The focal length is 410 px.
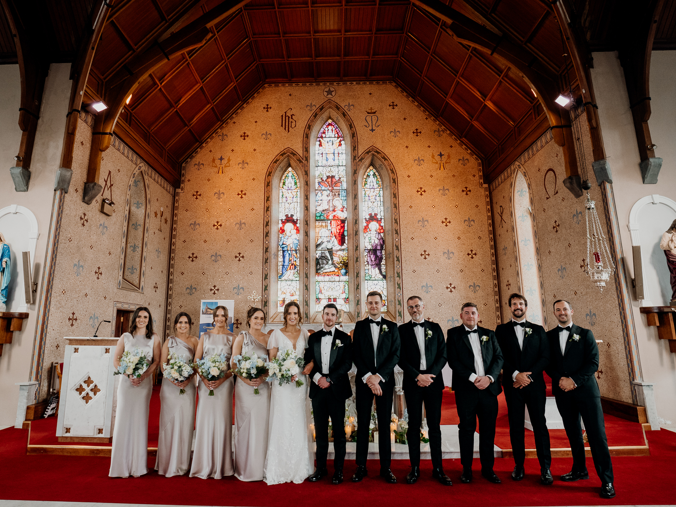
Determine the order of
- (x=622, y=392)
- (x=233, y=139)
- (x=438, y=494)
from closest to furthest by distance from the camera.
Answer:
(x=438, y=494), (x=622, y=392), (x=233, y=139)

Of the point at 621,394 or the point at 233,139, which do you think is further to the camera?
the point at 233,139

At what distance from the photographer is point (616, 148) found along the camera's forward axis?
580 cm

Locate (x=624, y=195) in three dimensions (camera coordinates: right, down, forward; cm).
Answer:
(396, -80, 565)

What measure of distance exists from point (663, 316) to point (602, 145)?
7.89 ft

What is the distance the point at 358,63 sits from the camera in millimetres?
9598

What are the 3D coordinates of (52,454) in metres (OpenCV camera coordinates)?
(-2.86, 2.02, 4.13)

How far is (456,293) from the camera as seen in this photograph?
8.95 metres

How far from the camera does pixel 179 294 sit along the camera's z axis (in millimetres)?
9100

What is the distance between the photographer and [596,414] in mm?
3138

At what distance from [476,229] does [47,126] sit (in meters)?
8.19

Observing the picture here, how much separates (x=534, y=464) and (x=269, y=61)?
29.7ft

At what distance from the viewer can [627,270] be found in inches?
213

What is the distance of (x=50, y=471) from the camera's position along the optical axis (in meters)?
3.62

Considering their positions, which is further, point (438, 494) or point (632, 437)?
point (632, 437)

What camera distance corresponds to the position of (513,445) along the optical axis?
332 centimetres

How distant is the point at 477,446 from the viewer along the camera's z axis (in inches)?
159

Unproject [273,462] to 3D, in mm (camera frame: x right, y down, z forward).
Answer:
(-519, 1690, 3328)

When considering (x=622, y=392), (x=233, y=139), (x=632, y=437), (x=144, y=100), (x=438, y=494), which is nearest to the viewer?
(x=438, y=494)

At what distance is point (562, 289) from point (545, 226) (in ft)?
3.85

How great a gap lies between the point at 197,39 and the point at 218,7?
25.3 inches

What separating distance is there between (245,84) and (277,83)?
2.75 ft

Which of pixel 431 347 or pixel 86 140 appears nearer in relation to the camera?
pixel 431 347
